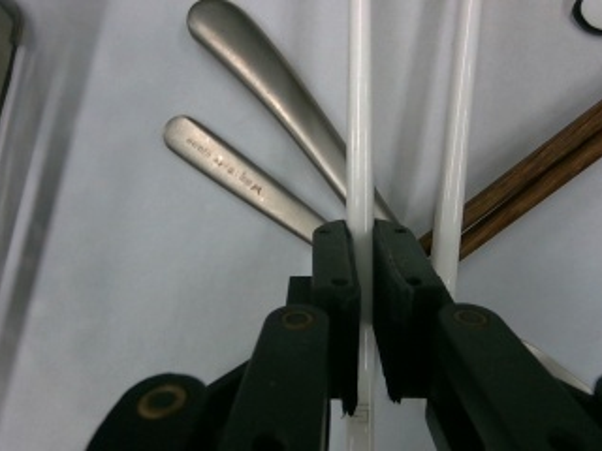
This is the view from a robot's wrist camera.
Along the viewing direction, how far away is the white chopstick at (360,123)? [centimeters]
11.3 cm
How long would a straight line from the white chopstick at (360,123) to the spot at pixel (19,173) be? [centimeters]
11.8 cm
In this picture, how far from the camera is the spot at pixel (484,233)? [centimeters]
12.1 cm
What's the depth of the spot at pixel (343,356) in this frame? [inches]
2.9 in
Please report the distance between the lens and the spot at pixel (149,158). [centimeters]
14.1 cm
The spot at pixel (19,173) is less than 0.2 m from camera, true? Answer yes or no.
yes
